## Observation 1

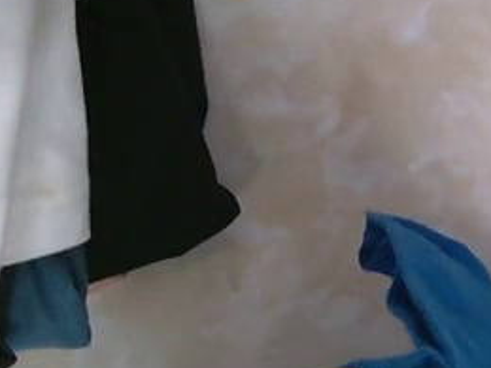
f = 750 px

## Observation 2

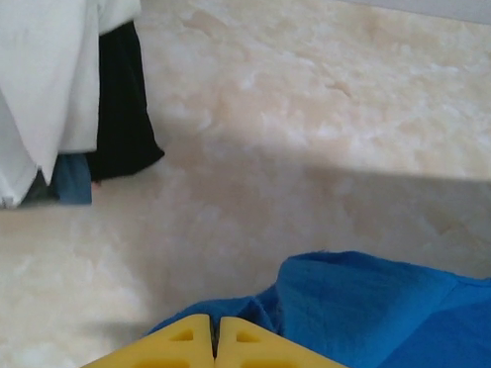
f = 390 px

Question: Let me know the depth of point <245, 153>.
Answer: Approx. 14.3 inches.

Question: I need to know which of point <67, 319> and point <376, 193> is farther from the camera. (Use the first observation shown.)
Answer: Point <376, 193>.

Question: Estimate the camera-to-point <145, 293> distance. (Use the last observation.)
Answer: Approx. 12.0 inches.

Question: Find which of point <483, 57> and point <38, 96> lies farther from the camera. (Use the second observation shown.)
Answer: Point <483, 57>.

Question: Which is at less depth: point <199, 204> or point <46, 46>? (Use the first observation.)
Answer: Point <46, 46>.

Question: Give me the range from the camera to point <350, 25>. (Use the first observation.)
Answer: Approx. 13.9 inches.

